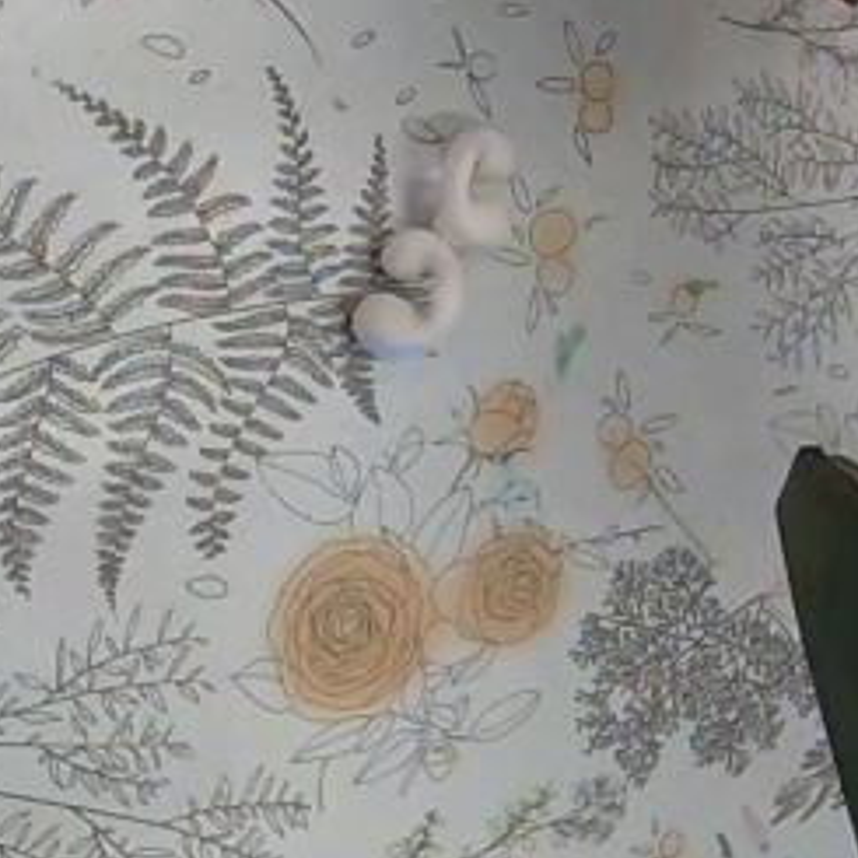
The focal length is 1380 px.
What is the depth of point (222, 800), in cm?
28.8
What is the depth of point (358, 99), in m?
0.288
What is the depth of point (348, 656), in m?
0.299
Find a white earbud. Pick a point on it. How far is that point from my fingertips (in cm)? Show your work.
Where the fingertips would meet: at (383, 480), depth ≈ 14.9 cm
White earbud: at (397, 327), depth ≈ 28.3 cm
Forward = object depth - fingertip depth = 28.3 - 14.9 = 13.4 cm
Right of the fingertips ≈ 0.2 cm
Down from the fingertips ≈ -1.5 cm
Total distance = √(forward² + right² + down²) = √(13.4² + 0.2² + (-1.5)²) = 13.5 cm
